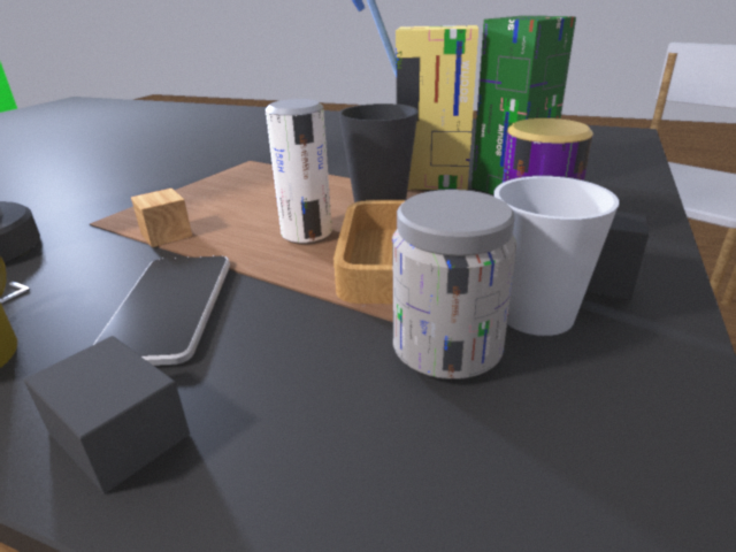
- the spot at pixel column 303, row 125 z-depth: 456 mm
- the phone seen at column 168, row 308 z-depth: 405 mm
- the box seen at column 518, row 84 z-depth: 549 mm
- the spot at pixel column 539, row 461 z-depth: 278 mm
